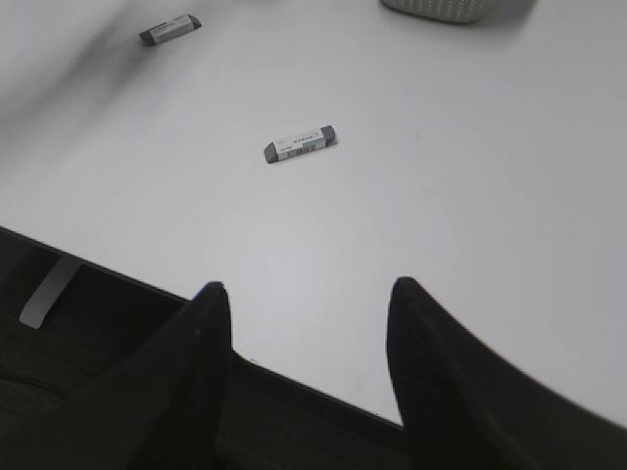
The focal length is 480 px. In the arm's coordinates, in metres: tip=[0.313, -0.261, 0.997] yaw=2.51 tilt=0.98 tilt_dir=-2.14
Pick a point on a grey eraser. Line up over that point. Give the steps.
Grey eraser: at (270, 152)
Spot straight below the gripper: (341, 435)
Gap right in the image ≈ -0.050 m
Gap up in the image ≈ 0.225 m
Image right, in the arm's axes = (cos(yaw), sin(yaw)) = (cos(2.51), sin(2.51)) = (-0.807, 0.590)
Image up, in the arm's axes = (-sin(yaw), cos(yaw)) = (-0.590, -0.807)
Move = gap right · image right + gap up · image up = -0.050 · (-0.807, 0.590) + 0.225 · (-0.590, -0.807) = (-0.092, -0.211) m
Goal = tip + move = (0.313, -0.261) + (-0.092, -0.211) = (0.221, -0.472) m
Length of the move = √((-0.092)² + (-0.211)²) = 0.230 m
Lined up already (within 0.02 m)? 0.230 ≥ 0.02, so no
